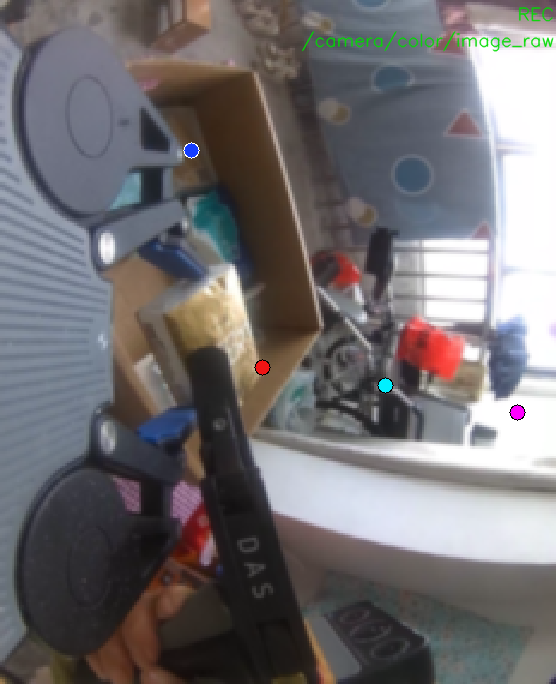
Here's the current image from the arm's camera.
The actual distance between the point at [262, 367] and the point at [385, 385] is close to 90.3 centimeters.
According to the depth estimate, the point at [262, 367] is 41.0 centimeters from the camera.
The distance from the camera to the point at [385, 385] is 118.6 centimeters.
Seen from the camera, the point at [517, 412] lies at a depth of 153.3 centimeters.
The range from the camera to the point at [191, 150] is 32.3 centimeters.
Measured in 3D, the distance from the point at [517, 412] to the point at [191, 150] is 211.5 centimeters.
